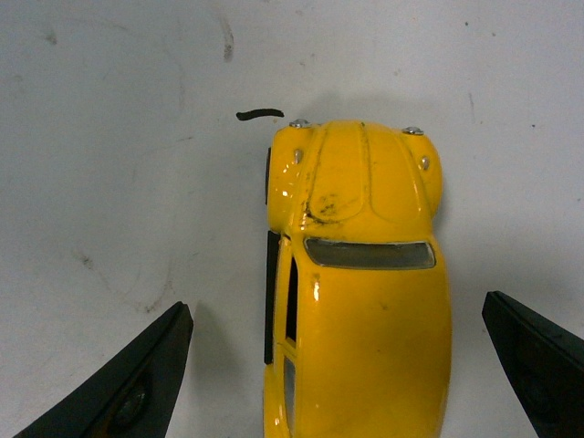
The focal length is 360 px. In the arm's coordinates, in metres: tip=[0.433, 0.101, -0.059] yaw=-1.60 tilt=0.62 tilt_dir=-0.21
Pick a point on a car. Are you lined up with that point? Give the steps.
Car: at (359, 292)
Where the gripper would land, going straight down: (320, 304)
Gap right in the picture: about 0.005 m
Gap up in the picture: about 0.005 m
Picture right, in the arm's axes = (cos(yaw), sin(yaw)) = (cos(-1.60), sin(-1.60)) = (-0.029, -1.000)
Picture up, in the arm's axes = (-sin(yaw), cos(yaw)) = (1.000, -0.029)
Move = gap right * picture right + gap up * picture up = 0.005 * (-0.029, -1.000) + 0.005 * (1.000, -0.029) = (0.005, -0.005) m
Target = tip + move = (0.433, 0.101) + (0.005, -0.005) = (0.438, 0.096) m
Length of the move = sqrt(0.005^2 + (-0.005)^2) = 0.007 m
Lined up (within 0.02 m)? 0.007 < 0.02, so yes
